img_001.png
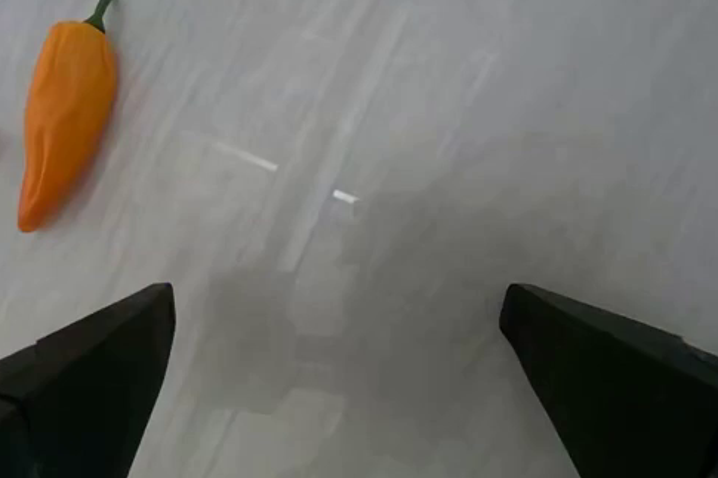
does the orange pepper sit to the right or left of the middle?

Left.

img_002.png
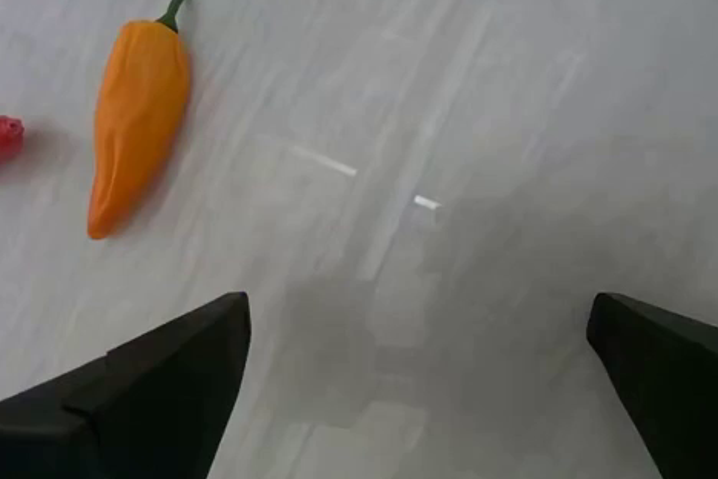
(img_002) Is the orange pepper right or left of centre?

Left.

